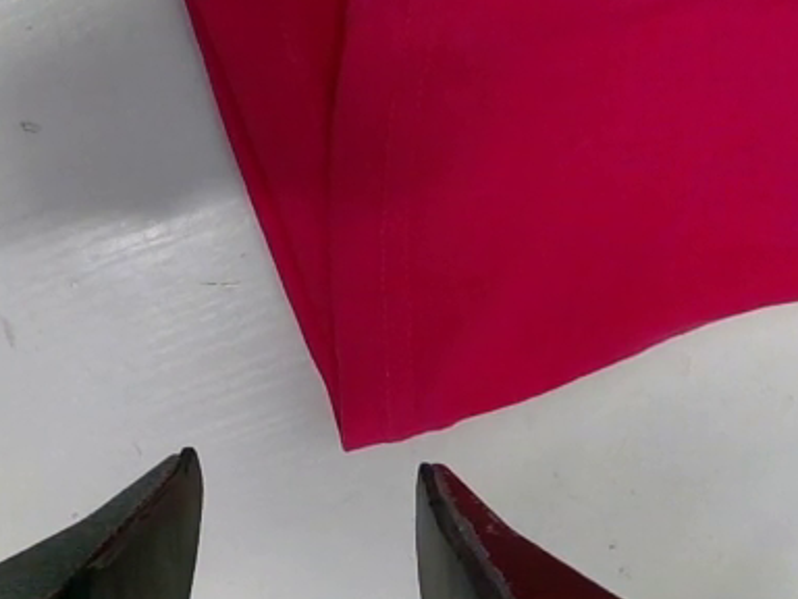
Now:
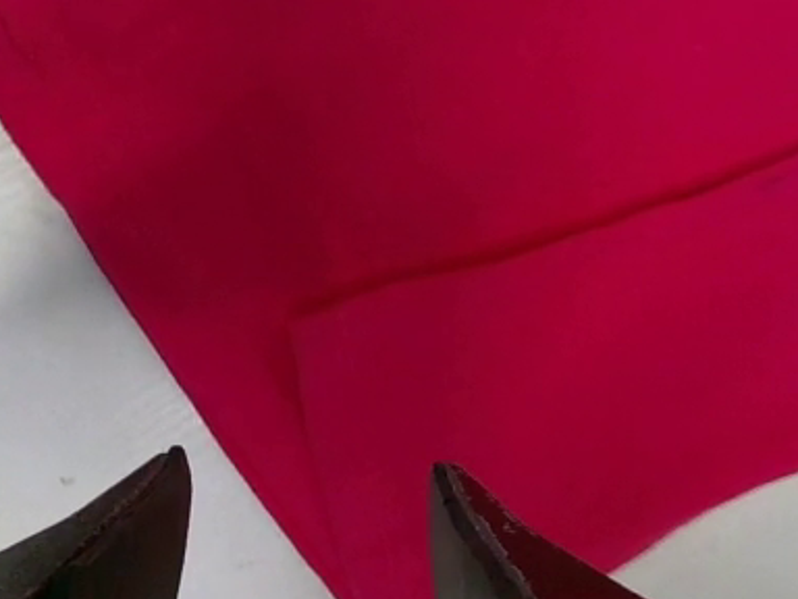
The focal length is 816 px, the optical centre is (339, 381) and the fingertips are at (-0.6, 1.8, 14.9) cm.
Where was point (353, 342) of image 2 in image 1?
[415, 28]
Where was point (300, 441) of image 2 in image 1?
[323, 143]
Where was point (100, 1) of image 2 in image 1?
out of view
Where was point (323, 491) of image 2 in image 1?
[333, 213]
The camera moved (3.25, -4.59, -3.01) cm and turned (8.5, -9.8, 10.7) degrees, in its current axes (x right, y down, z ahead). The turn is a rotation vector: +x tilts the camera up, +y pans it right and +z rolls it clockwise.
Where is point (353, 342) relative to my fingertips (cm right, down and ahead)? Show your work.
In image 1: (415, 28)
Lens distortion: small
With the camera's turn undone = (415, 28) rotated by (-8.5, 9.8, -10.7) degrees = (496, 137)
Parallax in y = 137 − 342 = -205 px
Pixels from centre = 137 − 381 = -244 px
Depth = (focal length × move down − pixels from centre × move ahead) / parallax = (816 × (-4.59) − (-244) × (-3.01)) / (-205) = (-3745.44 − 734.44) / (-205) = -4479.88 / (-205) = 21.9 cm
Right of the camera = (x − centre x) × depth / focal length = (353 − 339) × 21.9 / 816 = 0.4 cm
Down from the camera = (y − centre y) × depth / focal length = (342 − 381) × 21.9 / 816 = -1.0 cm
Offset = (right, down, depth) − fingertips = (0.4, -1.0, 21.9) − (-0.6, 1.8, 14.9) = (1.0, -2.8, 7.0) cm
Between the fingers? no
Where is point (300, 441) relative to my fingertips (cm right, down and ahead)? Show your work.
In image 1: (323, 143)
Lens distortion: small
With the camera's turn undone = (323, 143) rotated by (-8.5, 9.8, -10.7) degrees = (429, 262)
Parallax in y = 262 − 441 = -179 px
Pixels from centre = 262 − 381 = -119 px
Depth = (focal length × move down − pixels from centre × move ahead) / parallax = (816 × (-4.59) − (-119) × (-3.01)) / (-179) = (-3745.44 − 358.19) / (-179) = -4103.63 / (-179) = 22.9 cm
Right of the camera = (x − centre x) × depth / focal length = (300 − 339) × 22.9 / 816 = -1.1 cm
Down from the camera = (y − centre y) × depth / focal length = (441 − 381) × 22.9 / 816 = 1.7 cm
Offset = (right, down, depth) − fingertips = (-1.1, 1.7, 22.9) − (-0.6, 1.8, 14.9) = (-0.5, -0.1, 8.0) cm
Between the fingers? no
